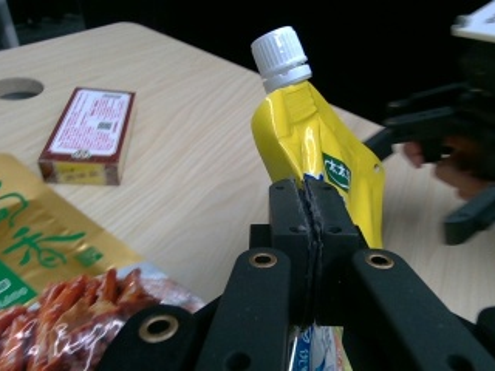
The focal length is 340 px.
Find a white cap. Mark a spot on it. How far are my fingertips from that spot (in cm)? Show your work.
Where the fingertips would meet: pixel (299, 207), depth ≈ 11.4 cm
White cap: pixel (280, 53), depth ≈ 11.5 cm
Forward = object depth - fingertip depth = 11.5 - 11.4 = 0.1 cm
Right of the fingertips ≈ -0.6 cm
Down from the fingertips ≈ -5.3 cm
Total distance = √(forward² + right² + down²) = √(0.1² + (-0.6)² + (-5.3)²) = 5.3 cm
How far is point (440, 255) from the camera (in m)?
0.305
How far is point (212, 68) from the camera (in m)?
0.484
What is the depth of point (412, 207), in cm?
34.7
